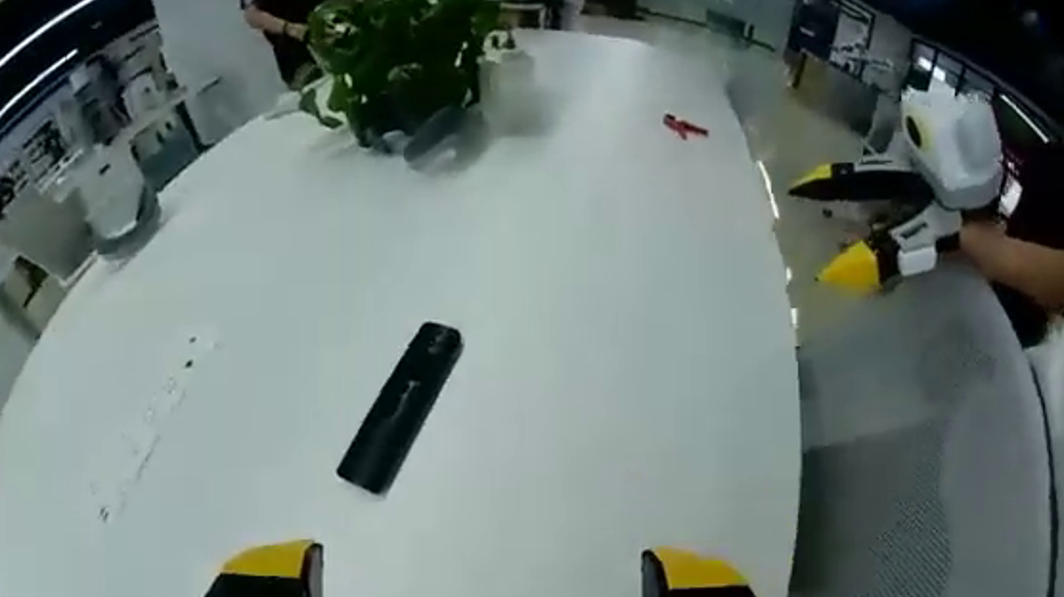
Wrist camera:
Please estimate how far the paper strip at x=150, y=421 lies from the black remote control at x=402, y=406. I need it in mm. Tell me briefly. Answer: roughly 301 mm
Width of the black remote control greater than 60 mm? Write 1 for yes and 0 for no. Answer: 0
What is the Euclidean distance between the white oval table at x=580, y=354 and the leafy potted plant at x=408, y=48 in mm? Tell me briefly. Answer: About 496 mm apart.
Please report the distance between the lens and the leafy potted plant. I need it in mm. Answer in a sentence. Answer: I'd estimate 461 mm.
